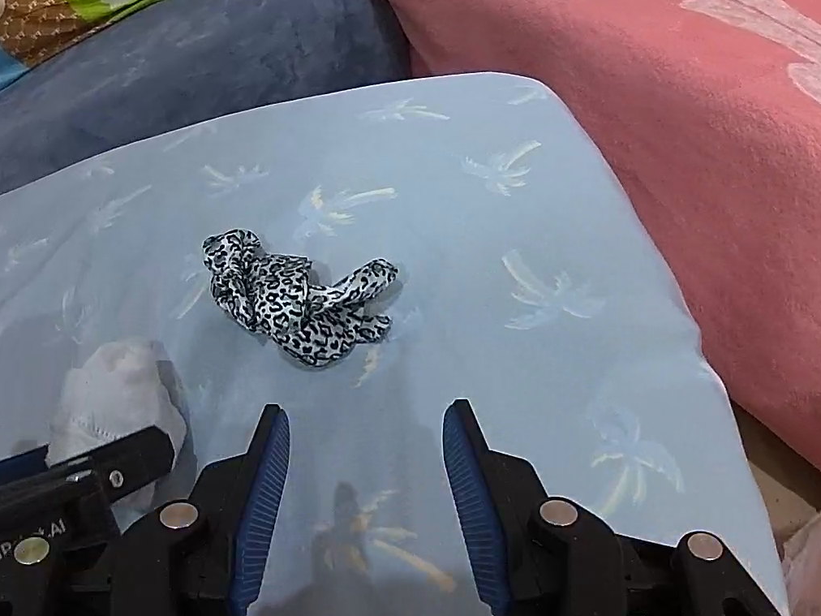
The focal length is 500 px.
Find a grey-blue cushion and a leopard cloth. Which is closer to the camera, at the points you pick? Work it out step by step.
Grey-blue cushion: at (167, 62), depth ≈ 52.9 cm
Leopard cloth: at (298, 296), depth ≈ 20.9 cm
Comparison: 20.9 < 52.9
Answer: leopard cloth
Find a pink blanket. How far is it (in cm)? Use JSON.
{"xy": [686, 94], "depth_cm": 25.7}
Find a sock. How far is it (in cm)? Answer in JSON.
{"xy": [118, 385], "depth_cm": 17.0}
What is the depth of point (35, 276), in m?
0.293
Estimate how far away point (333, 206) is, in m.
0.268
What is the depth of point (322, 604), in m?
0.147
